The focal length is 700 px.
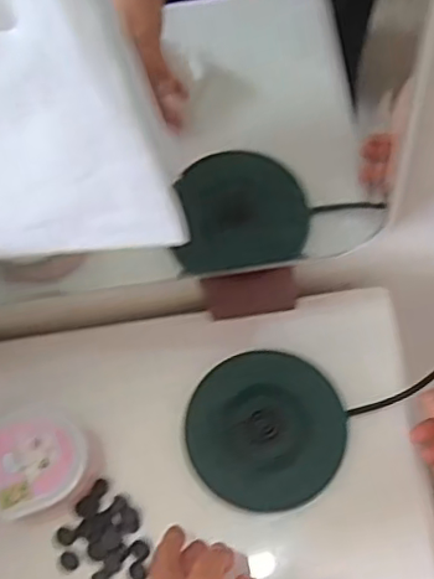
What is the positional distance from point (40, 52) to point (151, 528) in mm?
408

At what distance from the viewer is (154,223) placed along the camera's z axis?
41.9 cm

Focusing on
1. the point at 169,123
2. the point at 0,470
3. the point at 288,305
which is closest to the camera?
the point at 0,470

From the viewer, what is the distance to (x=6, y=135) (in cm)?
36.4

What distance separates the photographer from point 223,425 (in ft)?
1.970

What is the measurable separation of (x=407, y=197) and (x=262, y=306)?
0.195 m

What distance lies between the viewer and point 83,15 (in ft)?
0.981

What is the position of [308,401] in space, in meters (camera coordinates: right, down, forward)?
(0.081, 0.099, 0.607)

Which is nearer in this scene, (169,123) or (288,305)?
(288,305)

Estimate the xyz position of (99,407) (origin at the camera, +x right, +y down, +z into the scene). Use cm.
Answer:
(-10.4, 10.7, 63.7)

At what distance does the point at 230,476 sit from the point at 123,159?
318mm

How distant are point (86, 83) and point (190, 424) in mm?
355

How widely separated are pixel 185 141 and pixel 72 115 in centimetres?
41.4

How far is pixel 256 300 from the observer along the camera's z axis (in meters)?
0.642

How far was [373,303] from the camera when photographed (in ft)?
2.246

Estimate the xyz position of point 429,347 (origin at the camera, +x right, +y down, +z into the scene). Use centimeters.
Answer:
(19.2, 5.2, 61.5)

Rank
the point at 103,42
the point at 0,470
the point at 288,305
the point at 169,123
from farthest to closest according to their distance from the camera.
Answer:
the point at 169,123
the point at 288,305
the point at 0,470
the point at 103,42

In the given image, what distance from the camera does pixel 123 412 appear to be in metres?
0.630

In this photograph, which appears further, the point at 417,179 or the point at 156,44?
the point at 156,44

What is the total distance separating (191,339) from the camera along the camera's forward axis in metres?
0.658

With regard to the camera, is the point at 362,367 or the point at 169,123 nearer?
the point at 362,367

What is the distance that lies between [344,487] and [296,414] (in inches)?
2.97

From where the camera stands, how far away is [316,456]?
590mm
